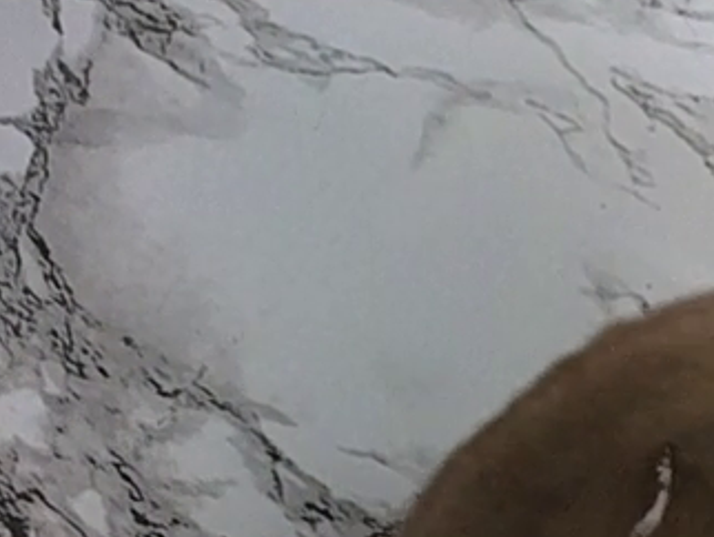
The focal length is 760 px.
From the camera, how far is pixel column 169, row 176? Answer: I'd estimate 151 millimeters.
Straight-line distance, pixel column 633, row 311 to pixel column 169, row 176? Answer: Around 94 millimeters, point to point.
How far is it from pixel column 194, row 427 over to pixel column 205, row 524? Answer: About 17 millimeters apart.
